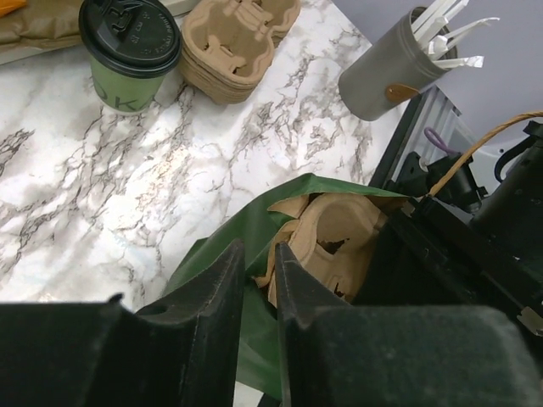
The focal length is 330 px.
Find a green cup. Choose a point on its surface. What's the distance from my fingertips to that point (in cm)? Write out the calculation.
Where the fingertips would meet: pixel (259, 249), depth ≈ 14.9 cm
Green cup: pixel (131, 37), depth ≈ 29.6 cm
Ahead = object depth − fingertip depth = 29.6 − 14.9 = 14.7 cm
Right of the fingertips ≈ -12.2 cm
Down from the fingertips ≈ -17.2 cm
Distance = √(ahead² + right² + down²) = √(14.7² + (-12.2)² + (-17.2)²) = 25.7 cm
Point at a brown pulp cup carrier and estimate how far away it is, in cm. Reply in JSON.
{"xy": [232, 37], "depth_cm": 42.5}
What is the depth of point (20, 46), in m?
0.316
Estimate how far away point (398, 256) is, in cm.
19.8
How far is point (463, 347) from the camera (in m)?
0.031
